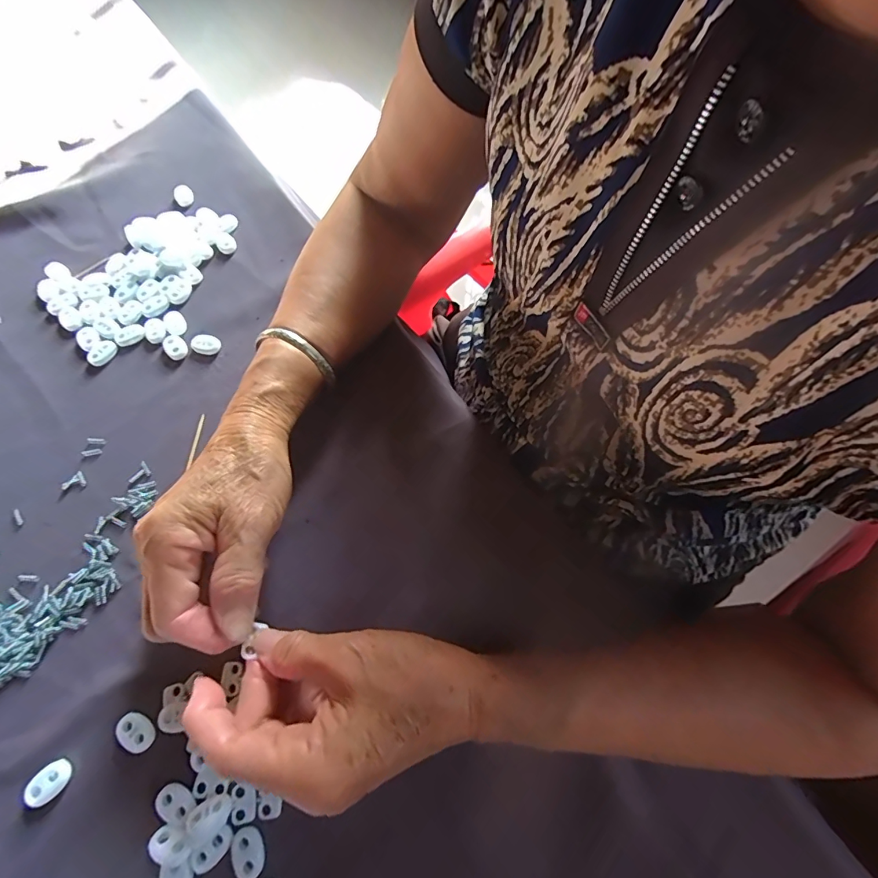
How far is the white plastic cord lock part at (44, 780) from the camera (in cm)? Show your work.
Edges: (25, 806), (70, 762)
Physical size ≈ 3.5 cm
Apparent size = √((70 − 25)² + (806 − 762)²) = 63 px
Focal length ≈ 440 px
Distance = focal length × physical size / apparent size = 440 × 3.5 / 63 = 24.4 cm
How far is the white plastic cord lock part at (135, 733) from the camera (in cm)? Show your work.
Edges: (135, 712), (135, 754)
Physical size ≈ 2.4 cm
Apparent size = 754 − 712 = 42 px
Distance = focal length × physical size / apparent size = 440 × 2.4 / 42 = 25.1 cm
